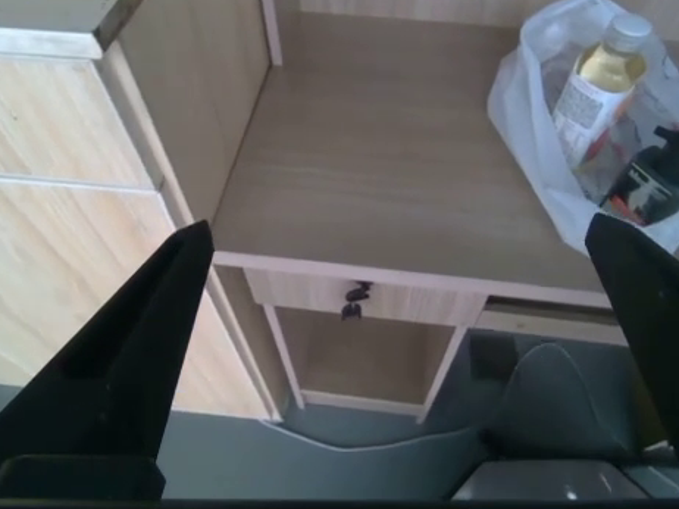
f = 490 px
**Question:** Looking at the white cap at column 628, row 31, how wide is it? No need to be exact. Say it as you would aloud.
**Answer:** four centimetres

